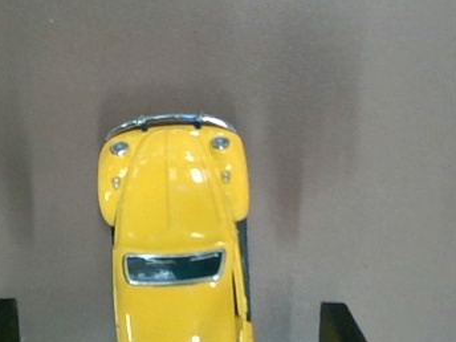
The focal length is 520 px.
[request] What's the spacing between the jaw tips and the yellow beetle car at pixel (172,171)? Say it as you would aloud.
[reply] five centimetres
